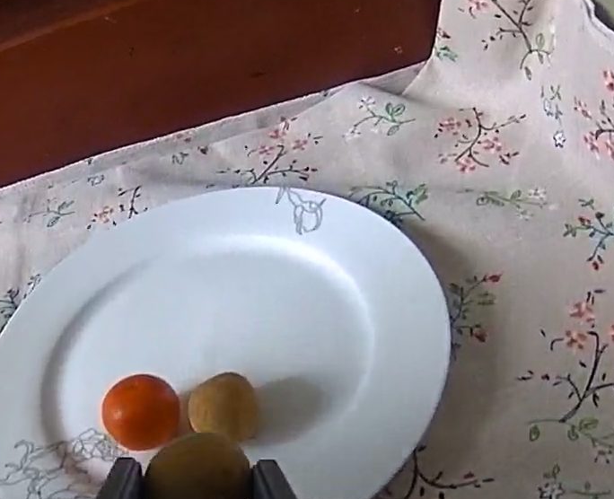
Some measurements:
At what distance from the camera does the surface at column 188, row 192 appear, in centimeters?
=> 36.5 cm
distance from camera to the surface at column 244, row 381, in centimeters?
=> 23.9 cm
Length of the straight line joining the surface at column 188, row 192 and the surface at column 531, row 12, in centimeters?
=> 21.1 cm
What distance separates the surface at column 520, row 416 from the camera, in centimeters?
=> 23.3 cm
